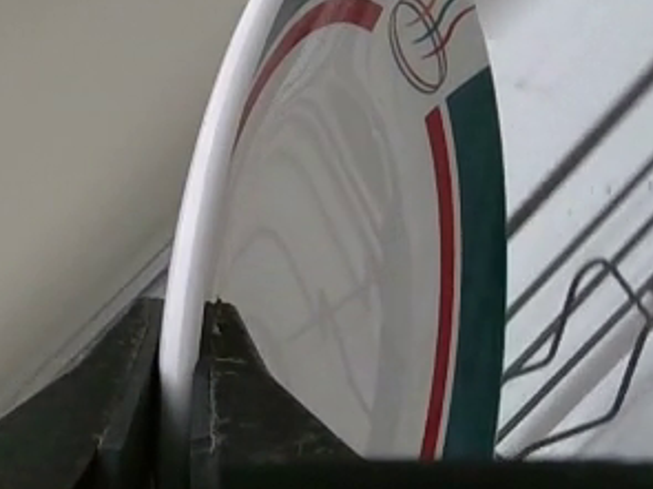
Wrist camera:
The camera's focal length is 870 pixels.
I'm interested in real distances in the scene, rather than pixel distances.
distance point column 419, row 448 to point column 530, row 220	202 mm
closest between point column 530, row 220 and point column 169, row 200	point column 530, row 220
nearer of point column 583, row 1 and point column 649, row 341	point column 649, row 341
deeper of point column 419, row 448 and point column 21, row 368	point column 21, row 368
point column 468, row 428 distance to camera	284 mm
measured distance point column 649, row 341 to point column 21, row 368	352 mm
d(point column 169, row 200, point column 468, row 428)	273 mm
